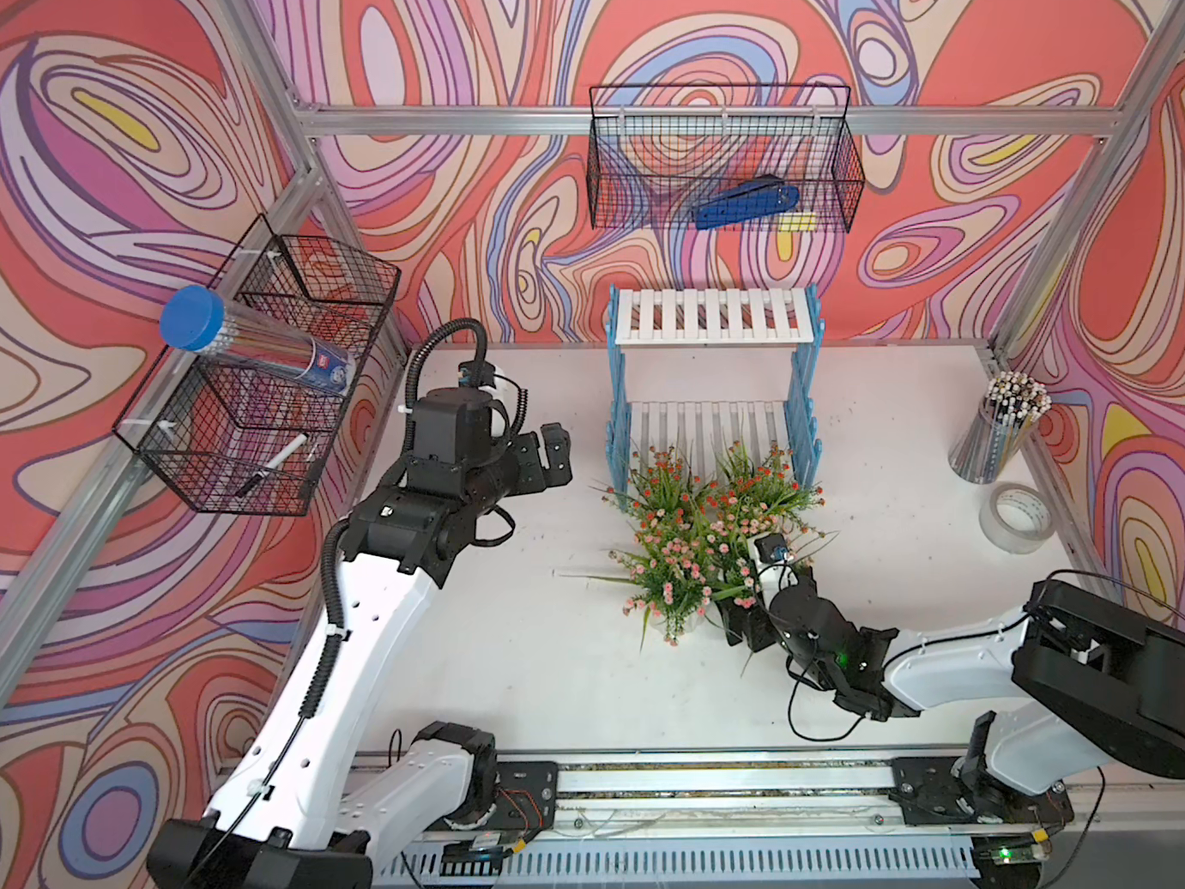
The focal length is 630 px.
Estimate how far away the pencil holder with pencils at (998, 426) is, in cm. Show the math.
Physical size ≈ 18.6 cm
Endpoints: (966, 474), (1031, 379)
Size in the image = √((1031 − 966)² + (474 − 379)²) = 115 px
Depth = focal length × physical size ÷ size in the image = 630 × 18.6 ÷ 115 = 101.9 cm
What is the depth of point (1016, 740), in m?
0.599
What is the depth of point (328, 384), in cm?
78.7
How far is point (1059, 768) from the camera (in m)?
0.567
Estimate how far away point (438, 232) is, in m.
1.068
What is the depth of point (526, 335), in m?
1.234
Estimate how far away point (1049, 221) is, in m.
1.064
